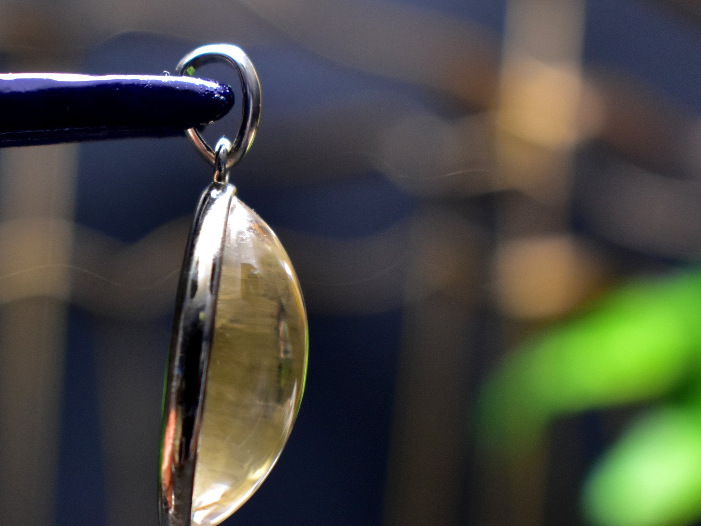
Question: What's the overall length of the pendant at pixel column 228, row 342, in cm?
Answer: 3.0

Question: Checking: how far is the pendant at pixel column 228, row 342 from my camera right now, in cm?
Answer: 8.2

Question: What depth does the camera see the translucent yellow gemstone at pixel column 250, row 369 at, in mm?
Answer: 83

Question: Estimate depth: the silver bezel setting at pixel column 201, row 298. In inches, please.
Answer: 3.1

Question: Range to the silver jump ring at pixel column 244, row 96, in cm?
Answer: 8.2

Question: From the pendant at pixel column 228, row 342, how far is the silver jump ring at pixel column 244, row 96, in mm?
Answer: 16

